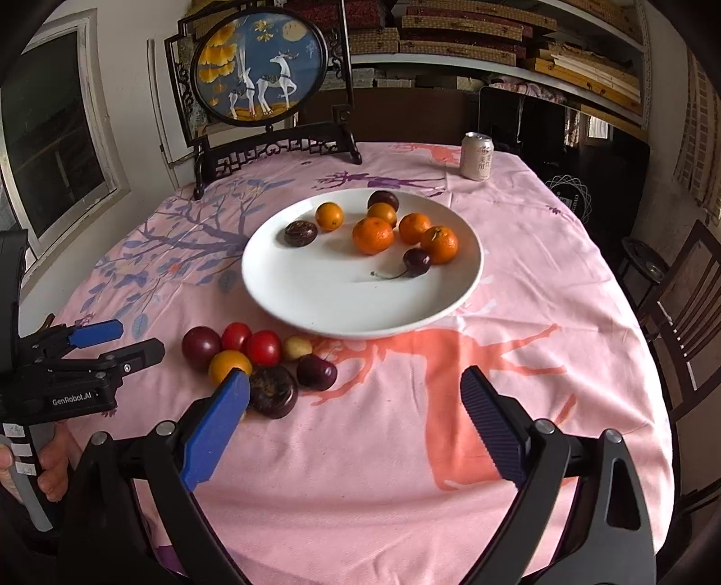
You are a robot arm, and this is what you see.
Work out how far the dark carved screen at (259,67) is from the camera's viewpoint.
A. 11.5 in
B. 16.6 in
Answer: B. 16.6 in
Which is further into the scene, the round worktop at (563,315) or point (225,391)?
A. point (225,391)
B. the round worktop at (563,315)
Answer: B. the round worktop at (563,315)
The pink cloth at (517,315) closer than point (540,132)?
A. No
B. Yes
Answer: B. Yes
